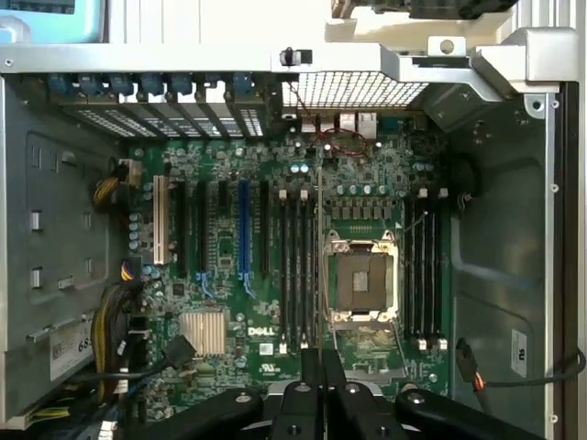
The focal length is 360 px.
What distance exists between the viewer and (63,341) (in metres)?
0.27

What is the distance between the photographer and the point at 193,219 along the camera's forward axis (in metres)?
0.36

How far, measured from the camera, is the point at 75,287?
285mm

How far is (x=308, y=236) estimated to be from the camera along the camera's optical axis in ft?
1.20

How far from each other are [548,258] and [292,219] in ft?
0.71

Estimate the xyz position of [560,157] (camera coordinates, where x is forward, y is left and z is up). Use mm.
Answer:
(214, -161, 40)

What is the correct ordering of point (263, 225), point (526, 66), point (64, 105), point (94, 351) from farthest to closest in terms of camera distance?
point (263, 225) > point (94, 351) > point (64, 105) > point (526, 66)

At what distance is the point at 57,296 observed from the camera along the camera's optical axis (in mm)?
262

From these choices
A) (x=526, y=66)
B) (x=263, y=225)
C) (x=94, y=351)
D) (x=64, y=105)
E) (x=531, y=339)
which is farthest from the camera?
(x=263, y=225)

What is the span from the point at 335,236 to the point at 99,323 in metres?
0.22

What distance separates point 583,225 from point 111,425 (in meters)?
0.39

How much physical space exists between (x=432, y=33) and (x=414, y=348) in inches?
12.83

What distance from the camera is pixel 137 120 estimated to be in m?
0.30

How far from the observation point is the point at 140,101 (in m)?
0.25

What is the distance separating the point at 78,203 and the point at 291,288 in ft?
0.67

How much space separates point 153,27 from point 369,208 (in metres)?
0.29

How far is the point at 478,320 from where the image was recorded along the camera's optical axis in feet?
1.04

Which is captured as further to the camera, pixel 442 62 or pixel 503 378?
pixel 503 378

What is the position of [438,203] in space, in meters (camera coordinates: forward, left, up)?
(0.361, -0.146, 0.021)

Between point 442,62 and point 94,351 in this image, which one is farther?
point 94,351

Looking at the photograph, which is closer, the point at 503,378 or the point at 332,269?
the point at 503,378

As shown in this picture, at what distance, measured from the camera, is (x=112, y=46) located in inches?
8.30

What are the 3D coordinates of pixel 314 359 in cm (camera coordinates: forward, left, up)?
(13.6, -0.8, -5.1)
